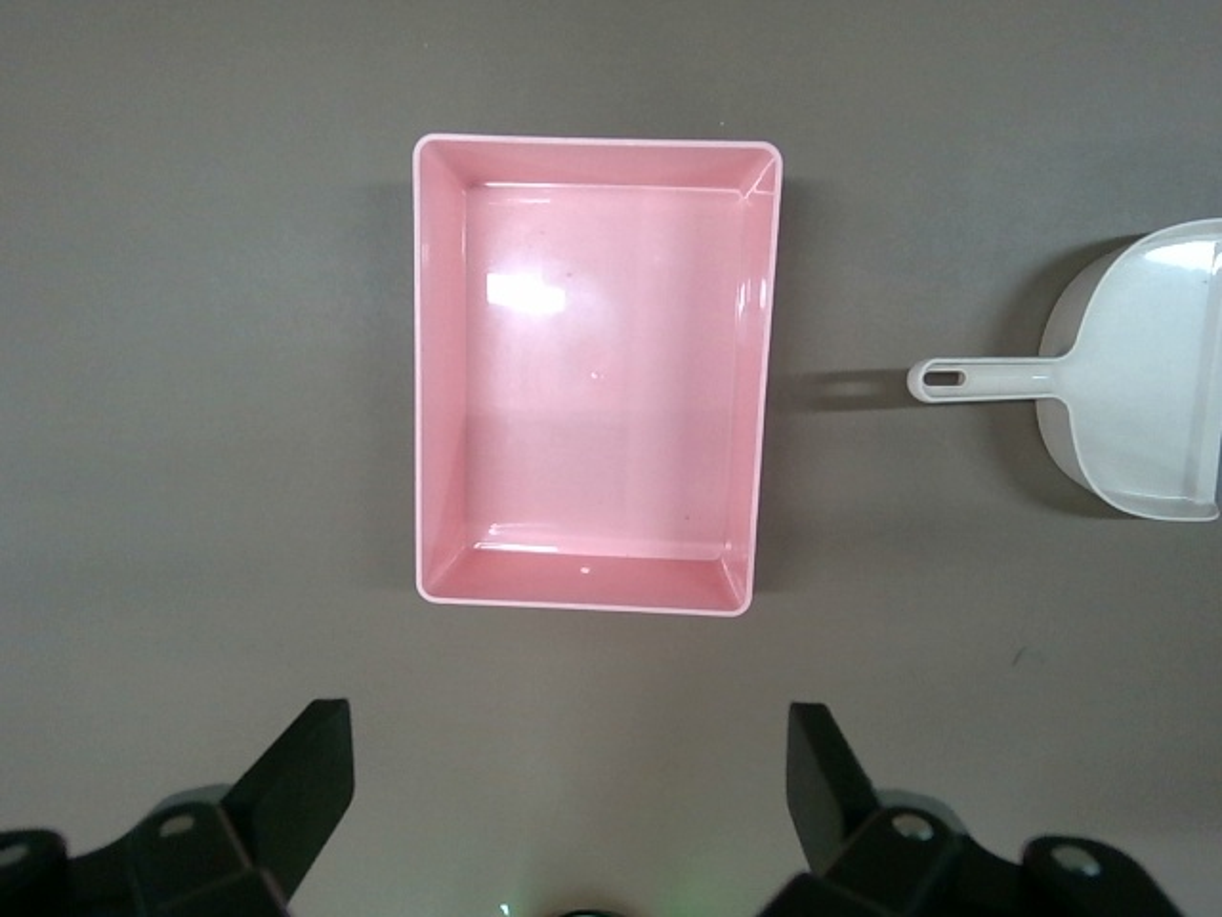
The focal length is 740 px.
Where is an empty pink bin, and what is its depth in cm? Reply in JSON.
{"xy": [592, 371], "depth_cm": 60.5}
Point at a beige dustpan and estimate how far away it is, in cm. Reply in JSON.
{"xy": [1148, 371], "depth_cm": 59.1}
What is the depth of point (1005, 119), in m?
0.57
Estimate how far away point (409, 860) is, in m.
0.68
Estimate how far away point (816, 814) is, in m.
0.13
